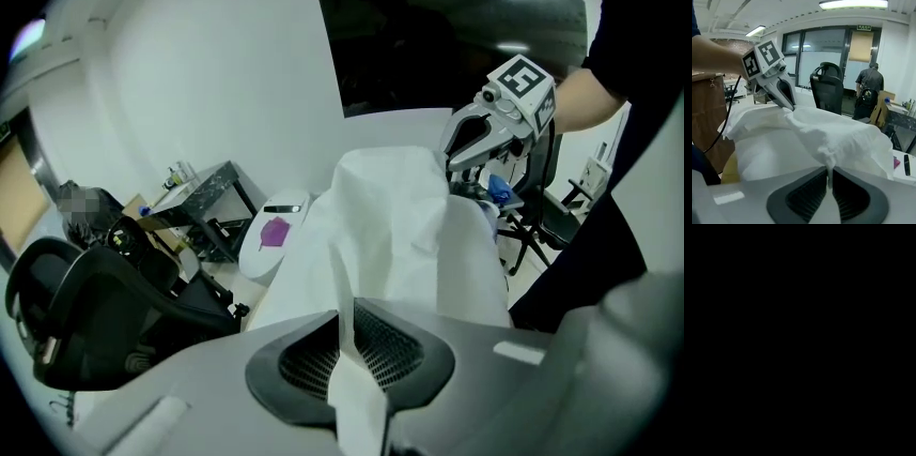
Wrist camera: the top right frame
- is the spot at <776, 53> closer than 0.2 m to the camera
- nope
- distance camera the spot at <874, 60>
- around 1.87 m
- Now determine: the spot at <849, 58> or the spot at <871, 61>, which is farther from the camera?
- the spot at <849, 58>
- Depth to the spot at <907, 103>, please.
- around 0.98 m
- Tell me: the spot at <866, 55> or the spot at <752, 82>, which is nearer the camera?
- the spot at <752, 82>
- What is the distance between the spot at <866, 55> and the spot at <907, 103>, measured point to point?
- around 1.68 m
